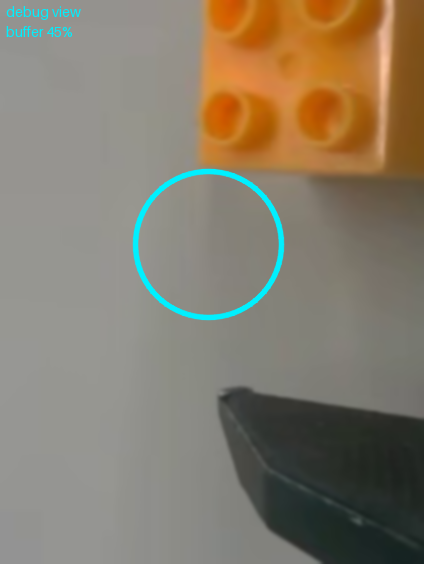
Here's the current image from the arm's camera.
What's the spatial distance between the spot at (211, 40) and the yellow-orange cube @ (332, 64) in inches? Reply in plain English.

The direct distance between the spot at (211, 40) and the yellow-orange cube @ (332, 64) works out to 0.8 inches.

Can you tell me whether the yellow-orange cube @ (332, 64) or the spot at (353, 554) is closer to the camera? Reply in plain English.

For the yellow-orange cube @ (332, 64) versus the spot at (353, 554), closer to the camera is the spot at (353, 554).

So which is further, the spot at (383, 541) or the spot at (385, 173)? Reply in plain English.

Of the spot at (383, 541) and the spot at (385, 173), the more remote from the camera is the spot at (385, 173).

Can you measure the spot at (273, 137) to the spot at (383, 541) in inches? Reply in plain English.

The actual distance between the spot at (273, 137) and the spot at (383, 541) is close to 2.3 inches.

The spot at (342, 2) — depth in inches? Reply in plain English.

The depth at the spot at (342, 2) is 3.8 inches.

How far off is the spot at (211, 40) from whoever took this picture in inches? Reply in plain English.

In this image, the depth of the spot at (211, 40) is roughly 4.1 inches.

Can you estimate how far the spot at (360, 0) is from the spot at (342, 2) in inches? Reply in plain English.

Between the spot at (342, 2) and the spot at (360, 0), the distance is 0.3 inches.

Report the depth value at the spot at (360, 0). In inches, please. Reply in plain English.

The estimated depth of the spot at (360, 0) from the camera is 3.5 inches.

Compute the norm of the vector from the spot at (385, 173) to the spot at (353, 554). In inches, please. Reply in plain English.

Measured point to point, the spot at (385, 173) and the spot at (353, 554) are 2.1 inches apart.

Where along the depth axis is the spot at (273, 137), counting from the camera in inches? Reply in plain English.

The spot at (273, 137) is at a depth of 4.0 inches.

